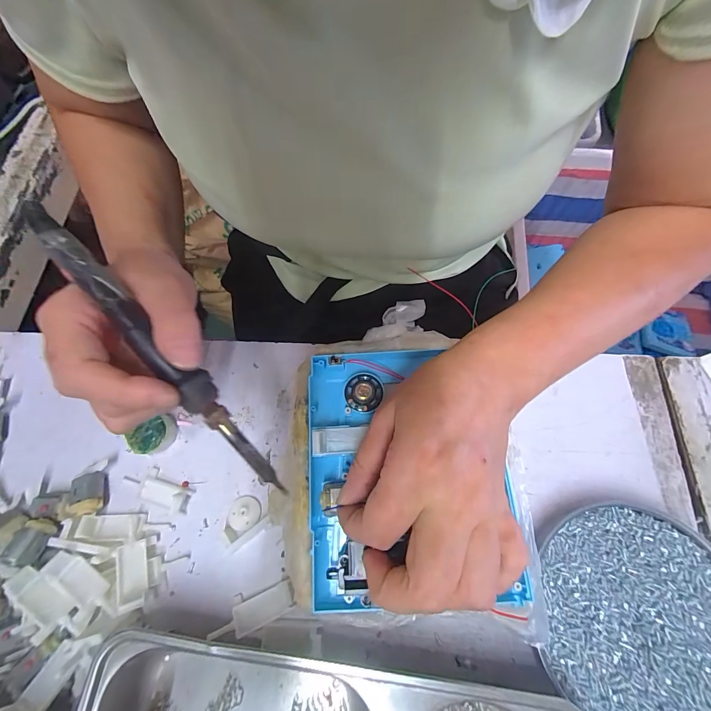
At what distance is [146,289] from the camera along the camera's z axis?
0.579ft

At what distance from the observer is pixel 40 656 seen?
0.211m

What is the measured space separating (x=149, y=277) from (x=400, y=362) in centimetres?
17.1

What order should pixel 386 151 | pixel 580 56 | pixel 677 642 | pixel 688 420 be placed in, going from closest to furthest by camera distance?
pixel 580 56, pixel 386 151, pixel 677 642, pixel 688 420

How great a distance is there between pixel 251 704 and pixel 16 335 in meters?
0.362

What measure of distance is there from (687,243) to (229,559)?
376 millimetres

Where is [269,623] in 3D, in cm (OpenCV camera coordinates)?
(-5.7, 17.9, 21.8)

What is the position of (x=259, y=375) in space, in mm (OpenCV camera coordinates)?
(-84, 17, 287)

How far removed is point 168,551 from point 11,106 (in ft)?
1.891

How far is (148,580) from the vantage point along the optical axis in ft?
0.753

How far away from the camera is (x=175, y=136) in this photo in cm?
21.3

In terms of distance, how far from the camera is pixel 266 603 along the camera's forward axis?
222 mm

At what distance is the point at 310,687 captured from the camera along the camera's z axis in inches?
8.33

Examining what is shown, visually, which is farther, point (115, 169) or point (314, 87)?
point (115, 169)

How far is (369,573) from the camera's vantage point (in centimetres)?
16.2

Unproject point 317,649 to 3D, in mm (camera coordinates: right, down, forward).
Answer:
(-24, 188, 209)

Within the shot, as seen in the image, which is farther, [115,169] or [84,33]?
[115,169]

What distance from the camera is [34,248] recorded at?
35.7 cm

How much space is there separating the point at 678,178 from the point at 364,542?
10.92 inches

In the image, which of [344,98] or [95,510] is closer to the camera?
[344,98]

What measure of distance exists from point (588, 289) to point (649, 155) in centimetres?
9.0

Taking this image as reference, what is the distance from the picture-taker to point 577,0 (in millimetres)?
117

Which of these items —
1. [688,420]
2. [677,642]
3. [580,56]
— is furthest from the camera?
[688,420]
